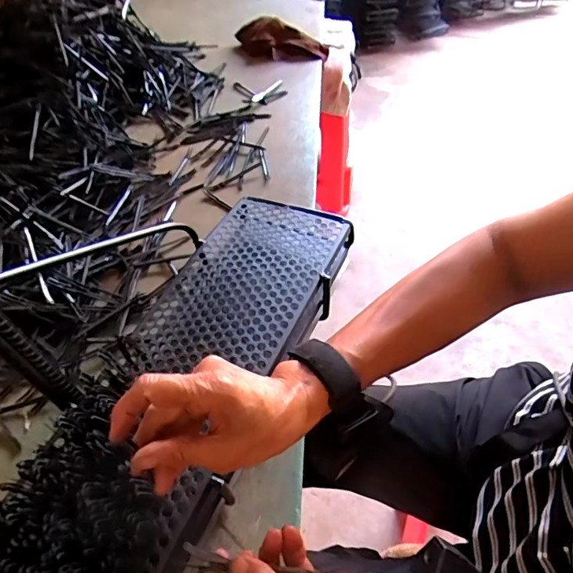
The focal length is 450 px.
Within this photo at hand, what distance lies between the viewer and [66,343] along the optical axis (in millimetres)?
521

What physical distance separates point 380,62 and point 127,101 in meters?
1.322

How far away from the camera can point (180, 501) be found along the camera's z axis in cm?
34.2

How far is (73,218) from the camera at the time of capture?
61.6cm

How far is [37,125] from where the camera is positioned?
24.80 inches

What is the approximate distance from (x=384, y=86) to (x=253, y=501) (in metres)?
1.712

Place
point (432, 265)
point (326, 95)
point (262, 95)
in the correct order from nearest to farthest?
1. point (432, 265)
2. point (262, 95)
3. point (326, 95)

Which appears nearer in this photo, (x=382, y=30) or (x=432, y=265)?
(x=432, y=265)

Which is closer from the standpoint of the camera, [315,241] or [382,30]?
[315,241]

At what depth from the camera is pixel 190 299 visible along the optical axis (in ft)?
1.510

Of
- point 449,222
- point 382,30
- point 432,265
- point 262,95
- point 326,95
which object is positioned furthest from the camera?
point 449,222

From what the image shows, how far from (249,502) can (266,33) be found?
0.799 metres

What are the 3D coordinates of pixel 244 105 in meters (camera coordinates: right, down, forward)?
(-0.072, -0.313, 0.780)

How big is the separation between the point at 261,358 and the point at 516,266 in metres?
0.223

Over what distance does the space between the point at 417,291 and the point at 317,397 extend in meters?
0.113

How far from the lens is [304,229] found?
0.508 metres

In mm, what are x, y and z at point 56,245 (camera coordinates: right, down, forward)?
(-291, -52, 573)

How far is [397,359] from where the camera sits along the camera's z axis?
33.6cm

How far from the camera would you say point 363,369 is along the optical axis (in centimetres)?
32.4

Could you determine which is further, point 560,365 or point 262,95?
point 560,365

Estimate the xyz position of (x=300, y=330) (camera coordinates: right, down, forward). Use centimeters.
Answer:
(1.5, 4.6, 46.5)

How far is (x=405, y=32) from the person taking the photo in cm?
176.9

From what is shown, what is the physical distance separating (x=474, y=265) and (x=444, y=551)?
19.7 cm
